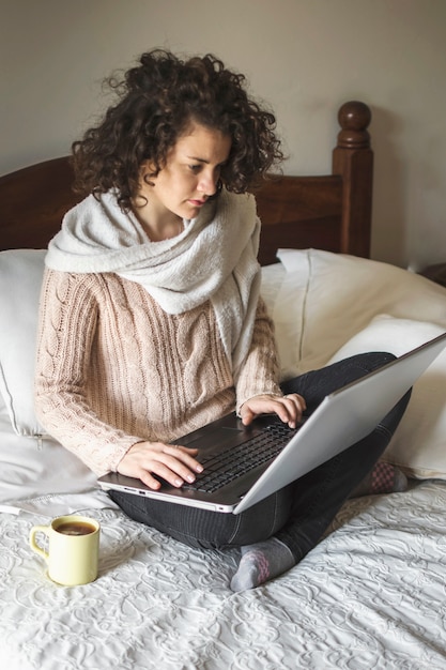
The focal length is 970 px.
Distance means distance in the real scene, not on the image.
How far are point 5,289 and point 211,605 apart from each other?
722 mm

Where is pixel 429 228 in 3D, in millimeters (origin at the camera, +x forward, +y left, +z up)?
(2975, -635, 327)

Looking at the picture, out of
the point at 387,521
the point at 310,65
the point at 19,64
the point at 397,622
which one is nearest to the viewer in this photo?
the point at 397,622

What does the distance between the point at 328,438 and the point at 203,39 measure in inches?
52.4

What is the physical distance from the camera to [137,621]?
4.03 feet

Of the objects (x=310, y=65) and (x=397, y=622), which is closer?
(x=397, y=622)

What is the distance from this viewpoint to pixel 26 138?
2061 millimetres

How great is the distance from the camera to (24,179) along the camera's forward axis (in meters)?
2.01

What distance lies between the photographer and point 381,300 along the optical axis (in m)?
2.27

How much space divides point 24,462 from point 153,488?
0.37 m

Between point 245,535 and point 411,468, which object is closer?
point 245,535

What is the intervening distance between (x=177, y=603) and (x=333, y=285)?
114 centimetres

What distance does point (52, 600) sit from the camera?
126 centimetres

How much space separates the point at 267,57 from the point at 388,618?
162 centimetres

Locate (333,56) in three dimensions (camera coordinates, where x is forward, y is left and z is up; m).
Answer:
(2.60, -0.30, 0.75)

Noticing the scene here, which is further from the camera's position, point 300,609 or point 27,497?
point 27,497

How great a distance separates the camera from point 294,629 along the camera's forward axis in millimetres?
1229

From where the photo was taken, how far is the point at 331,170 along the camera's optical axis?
2.66 metres

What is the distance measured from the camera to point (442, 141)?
2912 millimetres

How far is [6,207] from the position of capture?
2.00 m

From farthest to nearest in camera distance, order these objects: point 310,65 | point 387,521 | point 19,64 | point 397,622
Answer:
point 310,65
point 19,64
point 387,521
point 397,622

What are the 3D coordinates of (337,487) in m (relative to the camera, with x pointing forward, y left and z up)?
(1.56, -0.18, -0.25)

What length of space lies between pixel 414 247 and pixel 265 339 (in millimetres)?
1279
